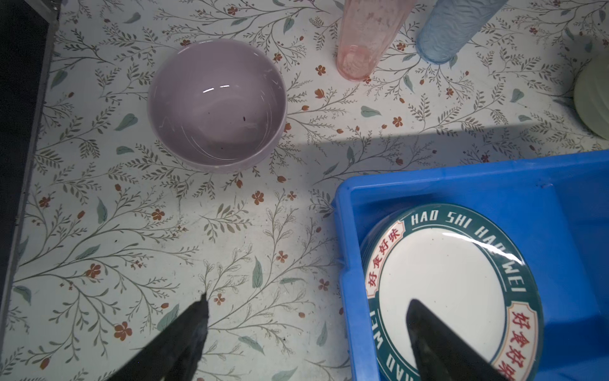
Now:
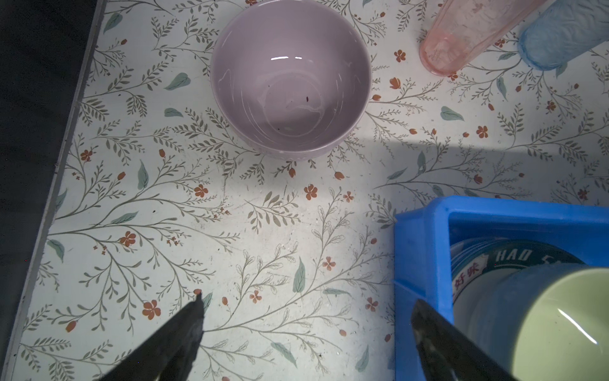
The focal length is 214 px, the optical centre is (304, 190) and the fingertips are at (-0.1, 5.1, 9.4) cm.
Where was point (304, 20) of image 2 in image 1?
[223, 54]
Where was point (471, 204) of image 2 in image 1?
[368, 180]
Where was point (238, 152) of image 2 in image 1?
[188, 174]
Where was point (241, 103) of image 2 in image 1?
[182, 132]
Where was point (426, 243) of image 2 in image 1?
[340, 220]
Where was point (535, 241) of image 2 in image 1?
[438, 202]
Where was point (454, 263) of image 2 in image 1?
[374, 232]
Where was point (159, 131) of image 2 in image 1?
[113, 168]
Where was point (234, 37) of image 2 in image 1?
[166, 78]
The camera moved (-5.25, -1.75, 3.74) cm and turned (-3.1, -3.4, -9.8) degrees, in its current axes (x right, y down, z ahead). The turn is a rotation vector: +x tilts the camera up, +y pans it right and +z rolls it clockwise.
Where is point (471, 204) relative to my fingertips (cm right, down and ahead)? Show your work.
In image 1: (368, 180)
Lens distortion: small
Without the rotation = (368, 180) rotated by (3.1, 3.4, 9.8) degrees = (384, 181)
Shift in x = 384 − 471 = -87 px
Pixels from centre = 384 − 304 = 80 px
Depth = (focal length × move right − pixels from centre × move ahead) / shift = (214 × (-5.25) − 80 × 3.74) / (-87) = (-1123.5 − 299.2) / (-87) = -1422.7 / (-87) = 16.4 cm
Right of the camera = (x − centre x) × depth / focal length = (471 − 304) × 16.4 / 214 = 12.8 cm
Down from the camera = (y − centre y) × depth / focal length = (204 − 190) × 16.4 / 214 = 1.1 cm
Offset = (right, down, depth) − fingertips = (12.8, 1.1, 16.4) − (-0.1, 5.1, 9.4) = (12.9, -4.0, 7.0) cm
Would closing now pinch that exact spot? no
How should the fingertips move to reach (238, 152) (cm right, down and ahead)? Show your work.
In image 1: (188, 174)
Lens distortion: small
Without the rotation = (188, 174) rotated by (3.1, 3.4, 9.8) degrees = (208, 145)
Shift in x = 208 − 238 = -30 px
Pixels from centre = 208 − 304 = -96 px
Depth = (focal length × move right − pixels from centre × move ahead) / shift = (214 × (-5.25) − (-96) × 3.74) / (-30) = (-1123.5 − (-359.04)) / (-30) = -764.46 / (-30) = 25.5 cm
Right of the camera ≈ -7.9 cm
Down from the camera ≈ -4.2 cm
Offset = (right, down, depth) − fingertips = (-7.9, -4.2, 25.5) − (-0.1, 5.1, 9.4) = (-7.8, -9.3, 16.1) cm
Would closing now pinch that exact spot? no
